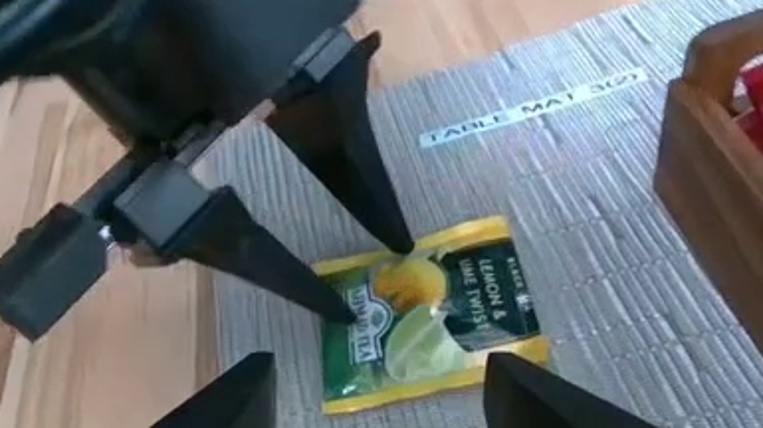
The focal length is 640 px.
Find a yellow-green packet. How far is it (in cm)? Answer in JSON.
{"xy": [440, 302], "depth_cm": 22.8}
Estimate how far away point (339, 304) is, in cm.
23.6
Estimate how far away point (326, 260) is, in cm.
25.9
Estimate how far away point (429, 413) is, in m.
0.208
